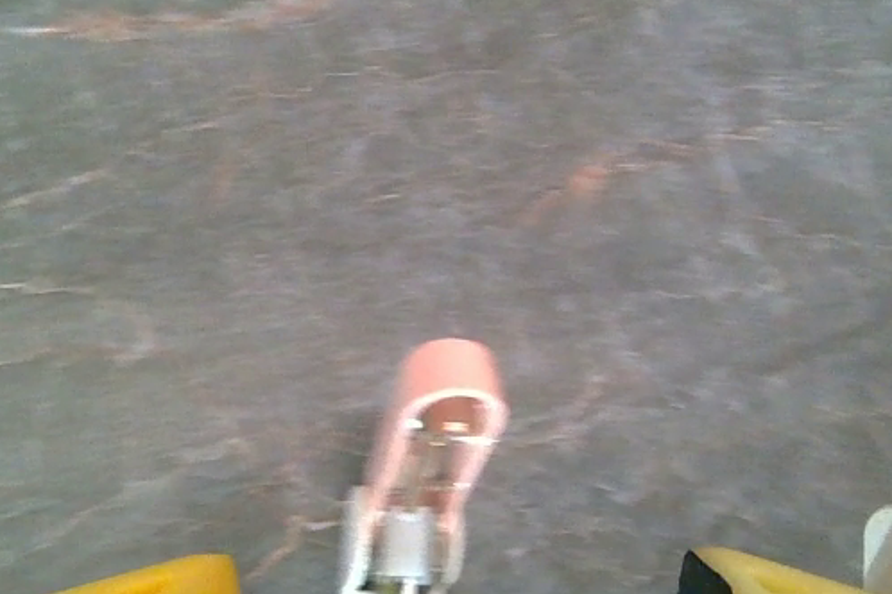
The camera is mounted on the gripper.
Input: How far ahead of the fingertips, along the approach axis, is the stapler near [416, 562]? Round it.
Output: Around 3 inches to go.
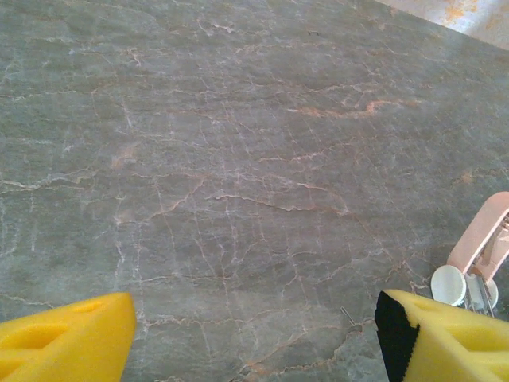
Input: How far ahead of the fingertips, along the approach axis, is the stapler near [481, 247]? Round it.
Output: Around 3 inches to go.
